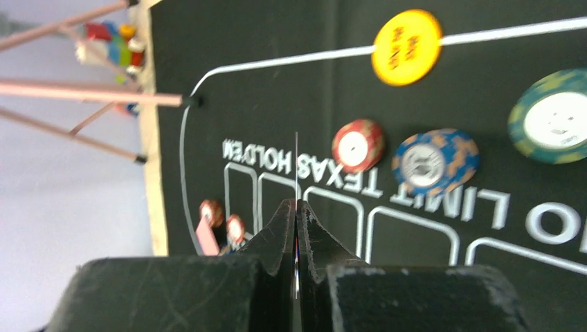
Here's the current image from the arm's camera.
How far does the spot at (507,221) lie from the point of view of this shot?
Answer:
0.181 meters
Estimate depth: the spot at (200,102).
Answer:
0.448 meters
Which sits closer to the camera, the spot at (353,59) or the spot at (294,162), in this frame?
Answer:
The spot at (353,59)
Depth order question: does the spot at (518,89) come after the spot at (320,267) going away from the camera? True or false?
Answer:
True
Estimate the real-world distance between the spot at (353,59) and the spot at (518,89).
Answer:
0.120 meters
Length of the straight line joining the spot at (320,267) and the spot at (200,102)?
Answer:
0.425 meters
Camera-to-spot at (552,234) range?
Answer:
0.166 meters
